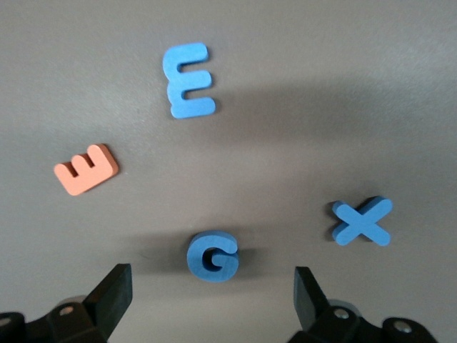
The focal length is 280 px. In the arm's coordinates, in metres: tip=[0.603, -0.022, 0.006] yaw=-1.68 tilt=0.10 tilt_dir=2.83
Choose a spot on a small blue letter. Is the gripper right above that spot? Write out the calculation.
Small blue letter: at (218, 266)
Going straight down, the gripper lands at: (214, 273)
Gap right in the image ≈ 0.002 m
Gap up in the image ≈ 0.002 m
Image right, in the arm's axes = (cos(yaw), sin(yaw)) = (cos(-1.68), sin(-1.68)) = (-0.109, -0.994)
Image up, in the arm's axes = (-sin(yaw), cos(yaw)) = (0.994, -0.109)
Move = gap right · image right + gap up · image up = 0.002 · (-0.109, -0.994) + 0.002 · (0.994, -0.109) = (0.002, -0.002) m
New position = tip + move = (0.603, -0.022) + (0.002, -0.002) = (0.605, -0.024) m
Distance to move = √(0.002² + (-0.002)²) = 0.003 m
Lined up (within 0.02 m)? 0.003 < 0.02, so yes
